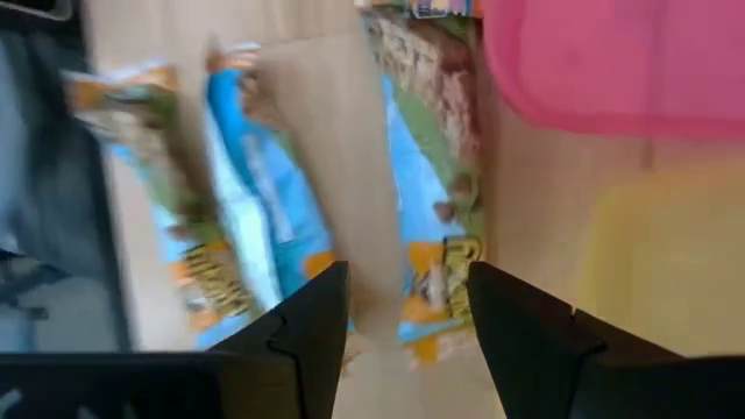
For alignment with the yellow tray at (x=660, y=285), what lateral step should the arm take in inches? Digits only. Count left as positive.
-3.5
